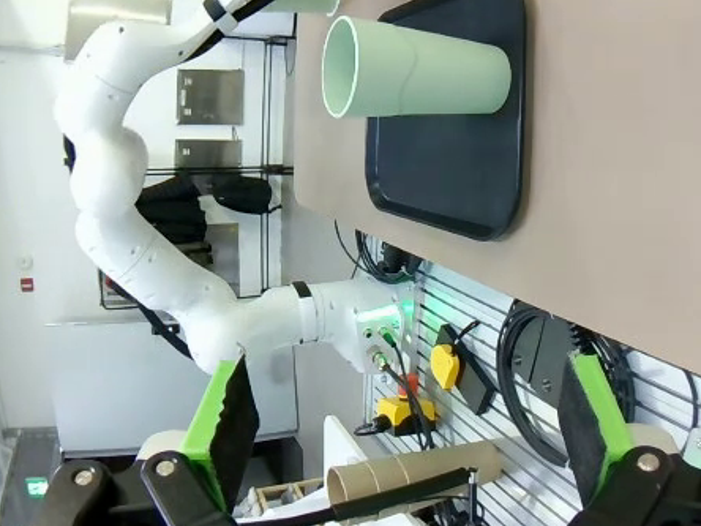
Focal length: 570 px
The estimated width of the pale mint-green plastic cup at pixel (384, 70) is 73 mm.
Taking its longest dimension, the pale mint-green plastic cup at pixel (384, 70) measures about 171 mm.
